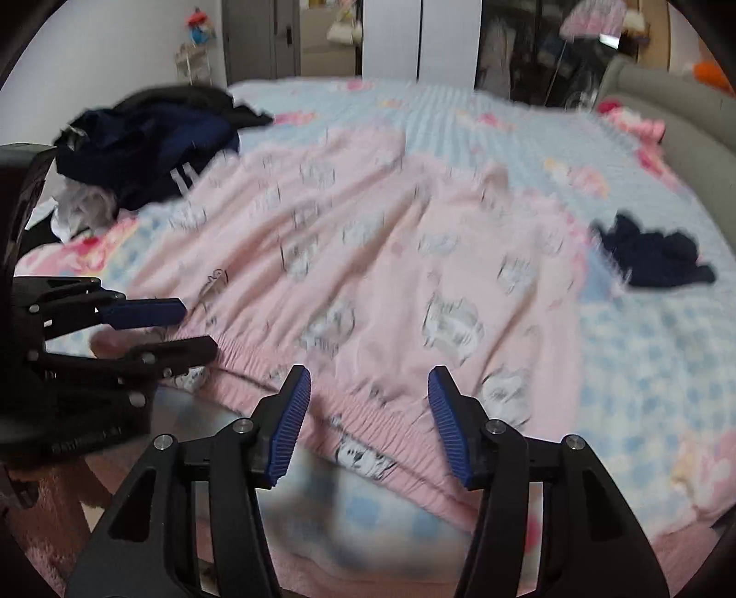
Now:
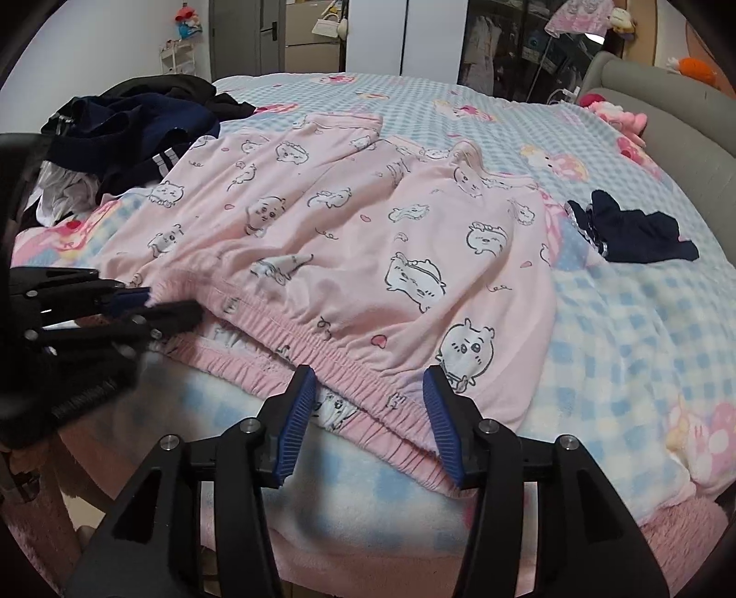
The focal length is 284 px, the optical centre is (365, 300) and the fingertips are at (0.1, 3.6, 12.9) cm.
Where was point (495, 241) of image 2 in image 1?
[523, 275]
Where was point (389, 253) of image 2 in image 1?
[423, 293]
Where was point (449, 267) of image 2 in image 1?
[482, 308]
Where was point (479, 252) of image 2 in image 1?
[509, 289]
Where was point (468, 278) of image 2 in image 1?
[501, 322]
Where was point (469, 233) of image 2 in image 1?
[498, 268]
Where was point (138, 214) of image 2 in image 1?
[159, 240]
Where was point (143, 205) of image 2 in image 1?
[164, 230]
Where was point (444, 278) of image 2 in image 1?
[478, 321]
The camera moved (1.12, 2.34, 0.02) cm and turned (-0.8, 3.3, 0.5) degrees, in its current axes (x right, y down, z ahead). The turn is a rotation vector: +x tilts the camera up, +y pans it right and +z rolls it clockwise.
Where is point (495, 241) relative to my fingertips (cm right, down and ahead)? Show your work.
Same point in image 1: (523, 275)
Lens distortion: too large to triangulate
Depth by eye ≈ 17.8 cm
Right of the camera ≈ 8.9 cm
Down from the camera ≈ -4.1 cm
Offset = (right, down, depth) − fingertips = (8.9, -4.1, 17.8) − (0.1, 3.6, 12.9) = (8.8, -7.7, 4.9) cm
Between the fingers? no
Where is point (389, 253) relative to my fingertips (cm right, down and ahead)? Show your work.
Same point in image 1: (423, 293)
Lens distortion: small
With the camera's turn undone = (423, 293) rotated by (0.8, -3.3, -0.5) degrees = (406, 289)
Disparity in y = 289 − 253 = 36 px
Pixels from centre = 289 − 300 = -11 px
Depth = (focal length × move down − pixels from centre × move ahead) / disparity = (284 × 2.34 − (-11) × 0.02) / 36 = (664.56 − (-0.22)) / 36 = 664.78 / 36 = 18.5 cm
Right of the camera = (x − centre x) × depth / focal length = (389 − 365) × 18.5 / 284 = 1.6 cm
Down from the camera = (y − centre y) × depth / focal length = (253 − 300) × 18.5 / 284 = -3.1 cm
Offset = (right, down, depth) − fingertips = (1.6, -3.1, 18.5) − (0.1, 3.6, 12.9) = (1.5, -6.7, 5.6) cm
Between the fingers? no
